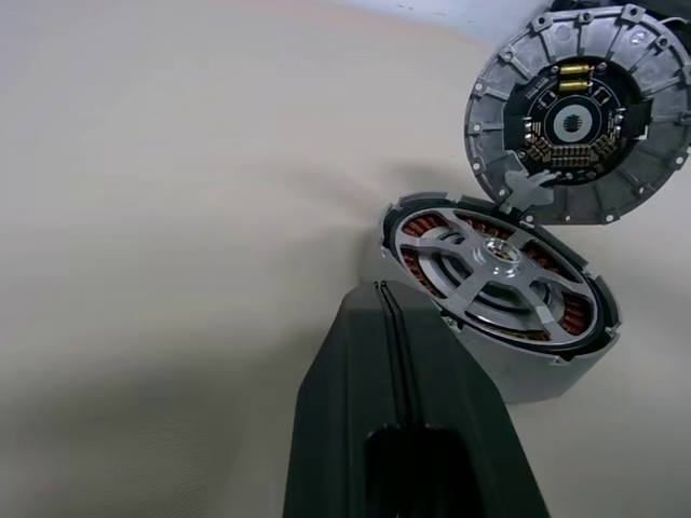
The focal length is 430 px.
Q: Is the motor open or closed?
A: It is open, with its insides exposed.
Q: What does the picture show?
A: A dark gripper reaches toward an opened round motor with copper windings, next to a ribbed metal cover holding a circuit board, on a pale surface.
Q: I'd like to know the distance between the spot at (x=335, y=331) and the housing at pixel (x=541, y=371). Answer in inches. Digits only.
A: 3.2
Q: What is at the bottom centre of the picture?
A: A dark gripper
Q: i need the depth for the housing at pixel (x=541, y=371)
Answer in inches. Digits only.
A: 5.1
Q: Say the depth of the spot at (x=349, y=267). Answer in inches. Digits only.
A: 6.5
